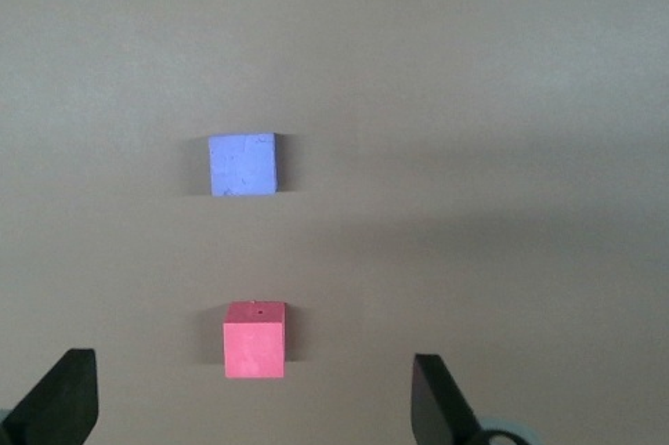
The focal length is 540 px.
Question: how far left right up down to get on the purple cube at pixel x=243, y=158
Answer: Left 3.3cm / up 5.4cm

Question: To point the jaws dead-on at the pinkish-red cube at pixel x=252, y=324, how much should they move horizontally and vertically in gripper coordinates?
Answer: Left 2.7cm / down 11.3cm

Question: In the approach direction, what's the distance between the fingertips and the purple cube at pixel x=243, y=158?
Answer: ~35.3cm

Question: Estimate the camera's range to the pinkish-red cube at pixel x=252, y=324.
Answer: ~53.6cm

